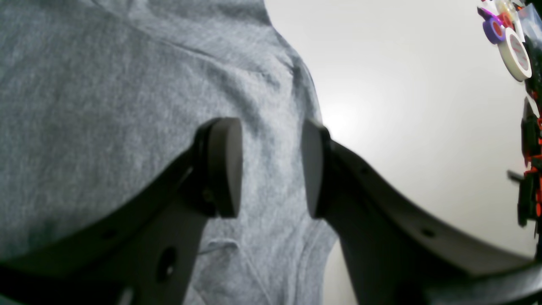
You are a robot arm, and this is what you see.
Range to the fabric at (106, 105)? around 17.1 cm
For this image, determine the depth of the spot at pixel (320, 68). around 26.5 cm
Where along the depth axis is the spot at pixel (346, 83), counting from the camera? around 27.8 cm
